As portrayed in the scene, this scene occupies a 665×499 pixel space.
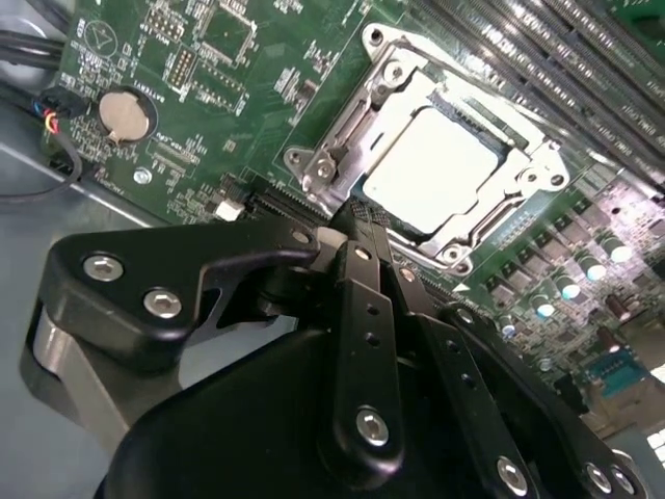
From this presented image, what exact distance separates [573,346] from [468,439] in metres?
0.19

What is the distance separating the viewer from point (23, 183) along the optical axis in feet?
0.55

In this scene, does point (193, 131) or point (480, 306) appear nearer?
point (193, 131)

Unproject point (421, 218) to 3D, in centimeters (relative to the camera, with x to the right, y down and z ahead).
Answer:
(3.9, -1.2, 17.6)

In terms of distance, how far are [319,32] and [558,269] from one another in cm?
14.9

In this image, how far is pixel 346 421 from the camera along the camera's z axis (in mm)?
61

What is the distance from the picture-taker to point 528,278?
0.623 feet

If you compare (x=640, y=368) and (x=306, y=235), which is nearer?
(x=306, y=235)

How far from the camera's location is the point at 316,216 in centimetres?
18.6

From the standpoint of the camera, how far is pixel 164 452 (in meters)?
0.05

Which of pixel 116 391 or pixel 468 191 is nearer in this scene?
pixel 116 391

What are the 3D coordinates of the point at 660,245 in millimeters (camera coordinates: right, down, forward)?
(148, -1, 183)

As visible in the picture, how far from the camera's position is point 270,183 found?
7.08 inches

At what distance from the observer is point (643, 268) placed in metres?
0.19

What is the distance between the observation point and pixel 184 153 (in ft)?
0.58

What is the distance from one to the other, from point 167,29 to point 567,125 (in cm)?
15.3

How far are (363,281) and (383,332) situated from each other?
2.1 centimetres

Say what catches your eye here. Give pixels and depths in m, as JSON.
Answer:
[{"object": "cpu cover", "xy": [358, 131], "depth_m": 0.159}, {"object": "green board", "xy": [208, 103], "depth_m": 0.164}]
